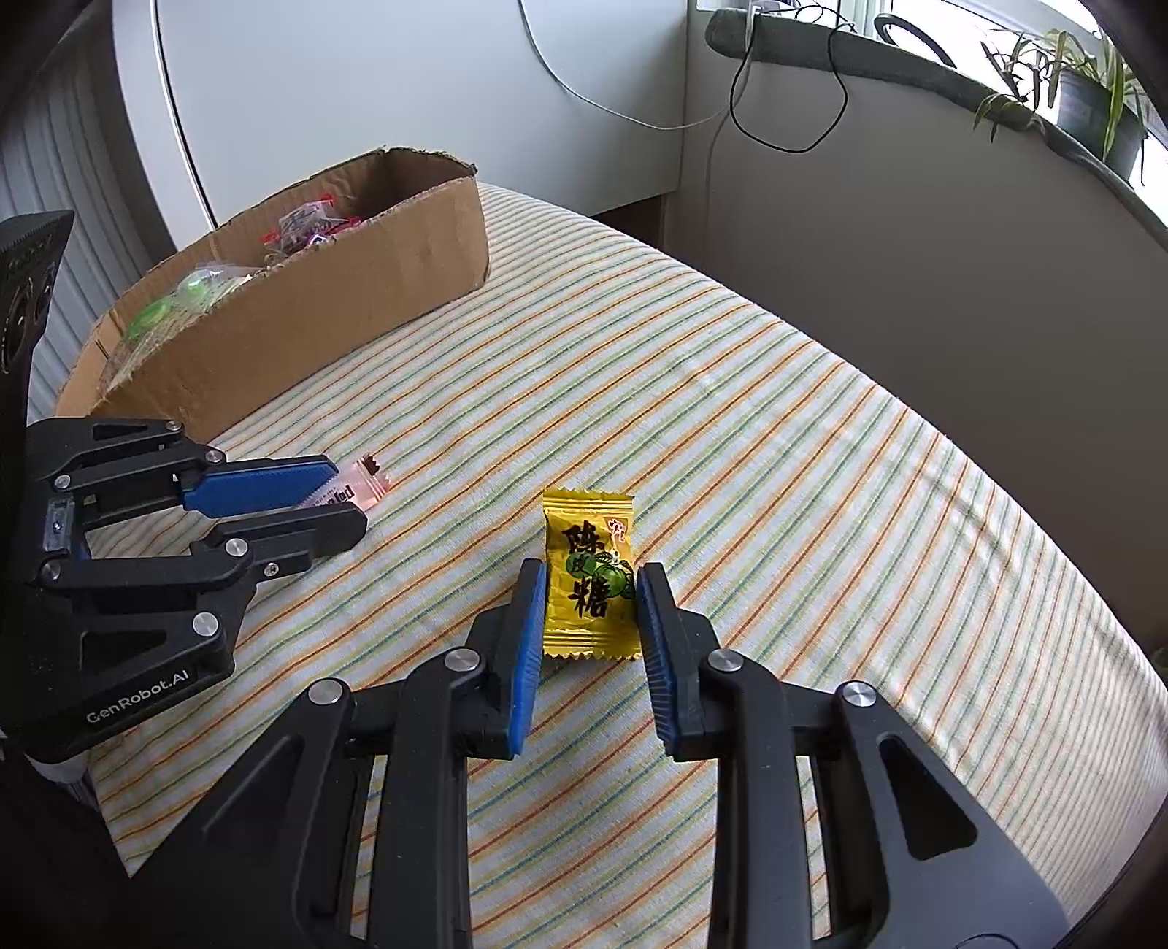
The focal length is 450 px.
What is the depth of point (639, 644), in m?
0.112
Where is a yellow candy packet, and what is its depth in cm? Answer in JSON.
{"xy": [590, 620], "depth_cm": 11.3}
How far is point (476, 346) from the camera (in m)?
0.191
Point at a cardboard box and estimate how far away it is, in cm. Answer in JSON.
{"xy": [415, 252], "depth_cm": 17.8}
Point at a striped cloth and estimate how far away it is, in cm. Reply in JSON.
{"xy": [837, 542], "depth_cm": 13.1}
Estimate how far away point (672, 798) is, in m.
0.091
